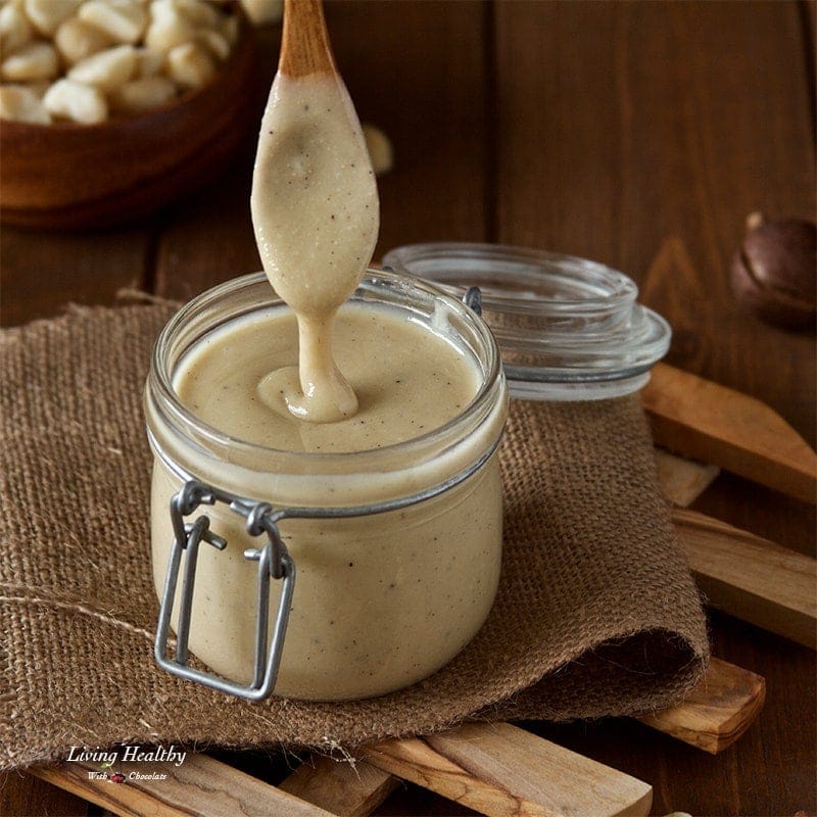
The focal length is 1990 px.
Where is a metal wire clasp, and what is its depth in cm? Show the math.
Position in the image: (268, 569)
Edges: (214, 489), (235, 693)
Size in pixels = √((235 − 214)² + (693 − 489)²) = 205 px
Actual size ≈ 4.6 cm
Distance from the camera = focal length × actual size / size in pixels = 1990 × 4.6 / 205 = 44.7 cm
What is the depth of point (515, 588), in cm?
51.4
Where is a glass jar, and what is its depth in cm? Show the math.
Position in the image: (323, 525)
Edges: (219, 687), (464, 304)
Size in pixels = √((464 − 219)² + (687 − 304)²) = 455 px
Actual size ≈ 10.5 cm
Distance from the camera = focal length × actual size / size in pixels = 1990 × 10.5 / 455 = 45.9 cm
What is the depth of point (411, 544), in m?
0.456
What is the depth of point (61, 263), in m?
0.680
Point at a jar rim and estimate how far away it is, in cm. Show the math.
Position in the image: (384, 452)
Edges: (151, 370), (503, 376)
Size in pixels = √((503 − 151)² + (376 − 370)²) = 352 px
Actual size ≈ 8.2 cm
Distance from the camera = focal length × actual size / size in pixels = 1990 × 8.2 / 352 = 46.4 cm
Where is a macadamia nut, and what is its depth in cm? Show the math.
Position in the image: (106, 68)
Edges: (69, 79), (135, 59)
Size in pixels = √((135 − 69)² + (79 − 59)²) = 69 px
Actual size ≈ 2.2 cm
Distance from the camera = focal length × actual size / size in pixels = 1990 × 2.2 / 69 = 63.4 cm
